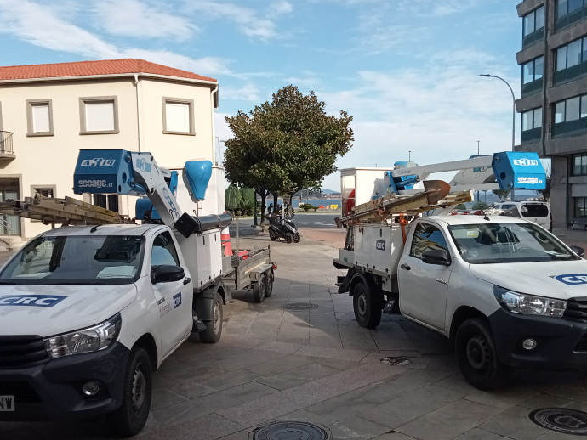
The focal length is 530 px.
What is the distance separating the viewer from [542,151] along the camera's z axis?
35.3m

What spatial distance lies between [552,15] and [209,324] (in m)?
35.5

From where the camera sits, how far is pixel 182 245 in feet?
22.1

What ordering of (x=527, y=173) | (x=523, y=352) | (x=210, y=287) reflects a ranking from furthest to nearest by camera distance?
(x=210, y=287)
(x=527, y=173)
(x=523, y=352)

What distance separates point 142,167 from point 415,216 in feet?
12.6

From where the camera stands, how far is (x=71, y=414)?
347 cm

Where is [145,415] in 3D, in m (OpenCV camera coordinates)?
(-1.22, 1.62, 4.26)

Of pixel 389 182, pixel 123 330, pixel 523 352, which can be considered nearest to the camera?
pixel 123 330

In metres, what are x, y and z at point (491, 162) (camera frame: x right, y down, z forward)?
(2.34, -0.68, 6.39)

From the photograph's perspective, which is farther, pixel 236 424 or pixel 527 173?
pixel 527 173

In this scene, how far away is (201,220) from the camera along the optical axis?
6.79 meters

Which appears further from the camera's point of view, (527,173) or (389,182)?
(389,182)

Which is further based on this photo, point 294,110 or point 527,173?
point 294,110

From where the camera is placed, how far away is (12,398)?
342cm

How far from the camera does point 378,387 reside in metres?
5.32

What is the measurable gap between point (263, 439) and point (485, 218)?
12.5ft

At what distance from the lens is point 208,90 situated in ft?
74.5

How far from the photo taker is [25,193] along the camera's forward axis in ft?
72.6

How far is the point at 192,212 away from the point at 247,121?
20.3 metres

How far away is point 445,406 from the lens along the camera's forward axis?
4.78 m

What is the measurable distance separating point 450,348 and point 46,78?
20.5 meters

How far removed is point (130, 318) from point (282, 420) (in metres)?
1.57

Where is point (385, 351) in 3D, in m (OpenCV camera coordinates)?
(1.17, 1.68, 6.71)
